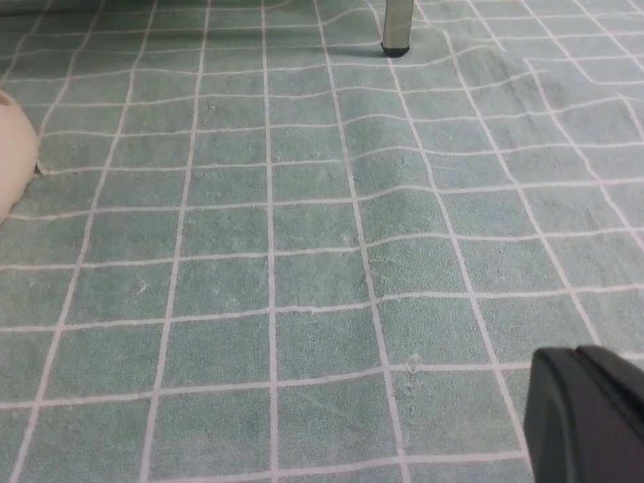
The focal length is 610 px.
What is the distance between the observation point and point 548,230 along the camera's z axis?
1.088 feet

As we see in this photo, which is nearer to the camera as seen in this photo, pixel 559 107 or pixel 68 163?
pixel 68 163

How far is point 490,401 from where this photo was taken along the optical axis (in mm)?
253

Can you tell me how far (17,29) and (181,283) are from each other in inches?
13.71

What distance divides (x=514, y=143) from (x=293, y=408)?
23.6 centimetres

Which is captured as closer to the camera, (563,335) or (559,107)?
(563,335)

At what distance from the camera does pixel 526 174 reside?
369 mm

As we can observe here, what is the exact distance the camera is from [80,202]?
34.8cm

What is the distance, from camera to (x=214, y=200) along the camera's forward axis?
0.35 m

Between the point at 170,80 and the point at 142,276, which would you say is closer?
the point at 142,276

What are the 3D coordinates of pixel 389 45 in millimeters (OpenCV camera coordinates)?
(53, -153, 477)

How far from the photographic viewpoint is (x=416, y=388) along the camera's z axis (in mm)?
258

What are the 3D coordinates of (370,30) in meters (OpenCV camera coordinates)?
(0.041, -0.177, 0.512)

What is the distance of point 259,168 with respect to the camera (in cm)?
37.3

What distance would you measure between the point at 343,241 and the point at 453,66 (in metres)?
0.21

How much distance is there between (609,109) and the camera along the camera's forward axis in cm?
42.2

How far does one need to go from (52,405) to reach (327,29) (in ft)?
1.25
